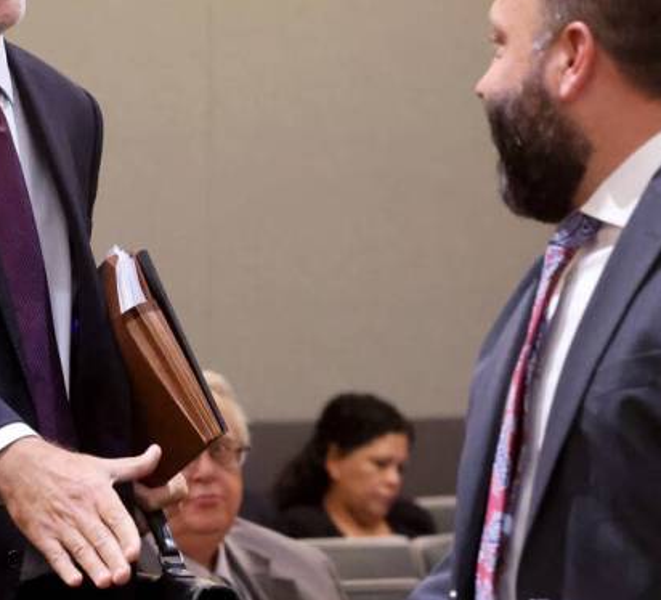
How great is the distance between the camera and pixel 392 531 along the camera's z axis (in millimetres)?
7058

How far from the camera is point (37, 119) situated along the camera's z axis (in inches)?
96.4

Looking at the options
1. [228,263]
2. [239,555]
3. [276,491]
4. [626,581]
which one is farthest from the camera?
[228,263]

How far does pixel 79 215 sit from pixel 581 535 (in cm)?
64

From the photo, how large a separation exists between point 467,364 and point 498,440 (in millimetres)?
6762

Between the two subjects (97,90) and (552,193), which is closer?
(552,193)

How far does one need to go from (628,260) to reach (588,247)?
130 millimetres

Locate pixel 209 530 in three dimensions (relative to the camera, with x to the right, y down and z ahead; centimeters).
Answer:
(-23, 43, 438)

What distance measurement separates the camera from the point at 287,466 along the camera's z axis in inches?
280

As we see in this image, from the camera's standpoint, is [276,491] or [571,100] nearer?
[571,100]

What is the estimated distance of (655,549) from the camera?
2.13 metres

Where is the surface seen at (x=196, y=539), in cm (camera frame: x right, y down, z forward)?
(-25, 45, 438)

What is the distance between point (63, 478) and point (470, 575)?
1.72ft

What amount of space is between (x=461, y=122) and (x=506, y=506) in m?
6.93

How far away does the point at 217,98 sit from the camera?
858cm

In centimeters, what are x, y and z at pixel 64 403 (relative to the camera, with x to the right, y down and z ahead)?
(-27, 10, 235)

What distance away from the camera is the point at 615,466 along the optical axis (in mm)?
2139

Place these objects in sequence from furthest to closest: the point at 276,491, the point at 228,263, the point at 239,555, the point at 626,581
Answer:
1. the point at 228,263
2. the point at 276,491
3. the point at 239,555
4. the point at 626,581

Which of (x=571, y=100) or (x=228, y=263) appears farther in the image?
(x=228, y=263)

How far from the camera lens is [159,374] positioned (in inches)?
90.0

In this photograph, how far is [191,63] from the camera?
8517 millimetres

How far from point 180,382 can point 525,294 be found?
1.19ft

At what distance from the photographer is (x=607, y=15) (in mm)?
2260
